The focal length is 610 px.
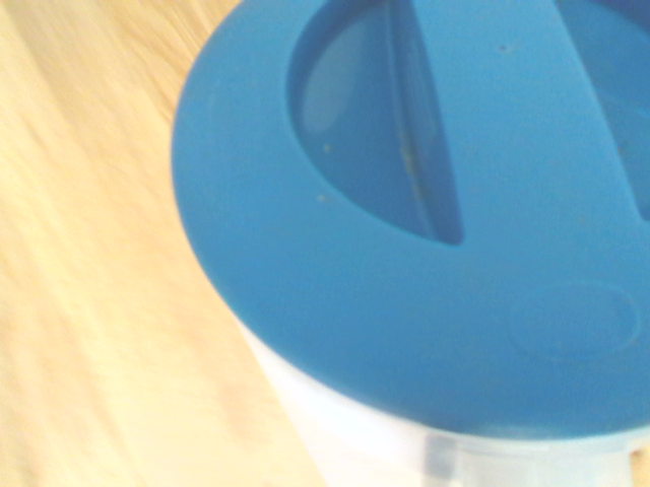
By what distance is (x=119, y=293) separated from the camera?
0.348 m

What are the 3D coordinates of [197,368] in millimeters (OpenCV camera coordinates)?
(-72, 74, 347)

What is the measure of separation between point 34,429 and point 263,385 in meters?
0.127

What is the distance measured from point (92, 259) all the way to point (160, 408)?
0.092 metres

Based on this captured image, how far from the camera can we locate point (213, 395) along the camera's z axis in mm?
347

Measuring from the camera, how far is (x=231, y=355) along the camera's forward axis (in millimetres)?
349

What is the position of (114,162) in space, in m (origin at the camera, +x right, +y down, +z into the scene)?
(-0.120, -0.043, 0.352)

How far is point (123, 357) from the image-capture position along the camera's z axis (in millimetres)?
346

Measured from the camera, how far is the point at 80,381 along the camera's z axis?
1.130ft

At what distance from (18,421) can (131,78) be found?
201 mm

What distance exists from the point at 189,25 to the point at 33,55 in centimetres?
9.0

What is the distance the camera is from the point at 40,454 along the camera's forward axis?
1.120 feet

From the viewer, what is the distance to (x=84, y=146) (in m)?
0.352

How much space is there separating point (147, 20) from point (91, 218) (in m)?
0.119

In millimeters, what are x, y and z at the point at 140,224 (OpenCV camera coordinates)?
(-105, -7, 350)

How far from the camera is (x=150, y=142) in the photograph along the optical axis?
35.4 centimetres

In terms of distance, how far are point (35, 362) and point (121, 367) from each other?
47mm

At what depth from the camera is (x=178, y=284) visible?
0.349 metres
